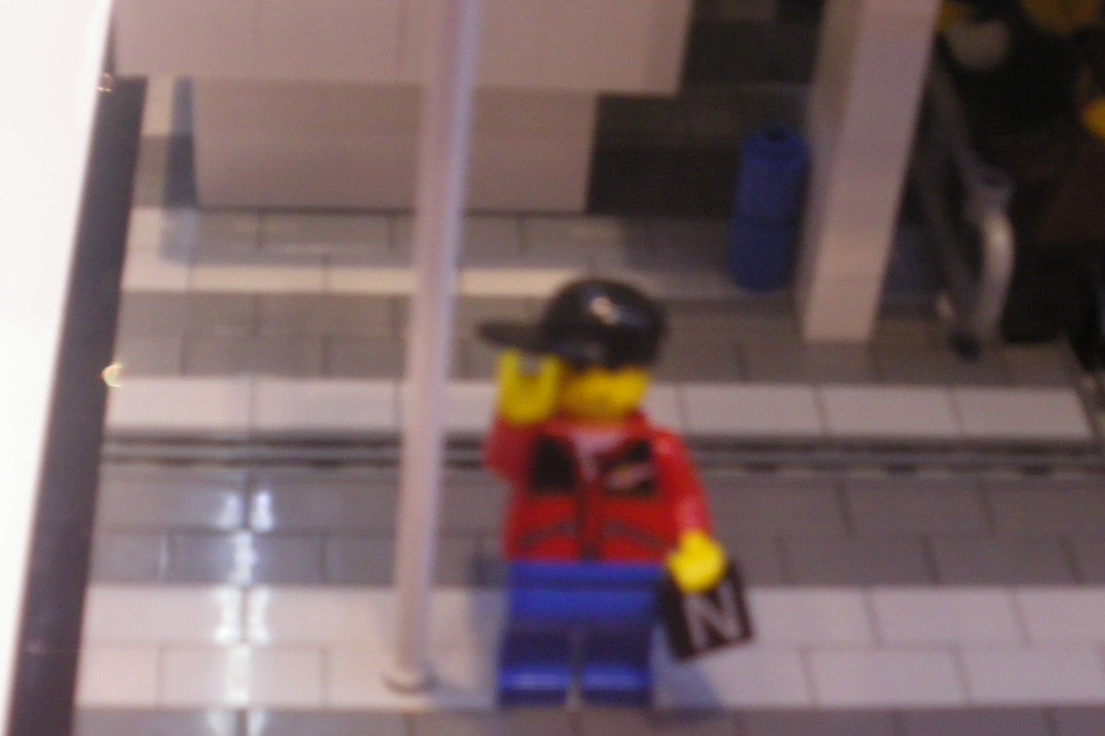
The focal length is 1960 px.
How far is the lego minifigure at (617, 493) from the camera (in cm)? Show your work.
Edges: (590, 276), (614, 704)
Real size ≈ 3.9 cm
Size in pixels = √((614 - 590)² + (704 - 276)²) = 429 px
Depth = focal length · real size / size in pixels = 1960 · 3.9 / 429 = 17.8 cm
